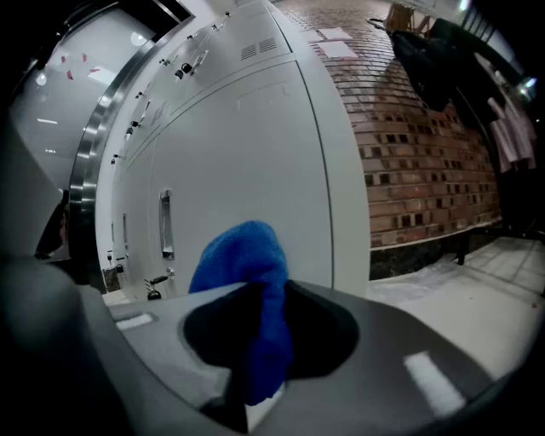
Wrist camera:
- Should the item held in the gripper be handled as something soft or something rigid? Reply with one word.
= Soft
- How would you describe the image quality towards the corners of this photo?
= The corners are dark and the view is bent by a wide-angle lens.
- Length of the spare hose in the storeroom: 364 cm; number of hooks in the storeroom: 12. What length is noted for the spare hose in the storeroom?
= 364 cm
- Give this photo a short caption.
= Gripper holding a blue cloth by lockers
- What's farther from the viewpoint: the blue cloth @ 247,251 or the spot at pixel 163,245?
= spot at pixel 163,245
